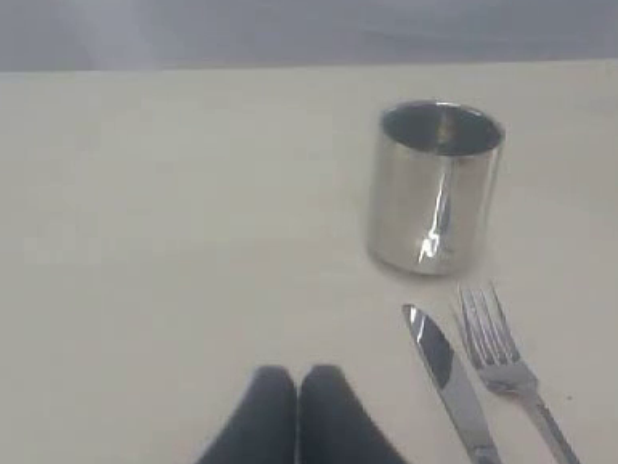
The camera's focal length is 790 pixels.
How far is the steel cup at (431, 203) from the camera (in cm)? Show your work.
Physical size ≈ 10.0 cm
Edges: (421, 276), (446, 103)
Size in the image = √((446 − 421)² + (276 − 103)²) = 175 px
Depth = focal length × physical size ÷ size in the image = 790 × 10.0 ÷ 175 = 45.1 cm
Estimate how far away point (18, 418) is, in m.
0.354
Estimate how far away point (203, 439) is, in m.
0.345
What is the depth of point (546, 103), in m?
0.658
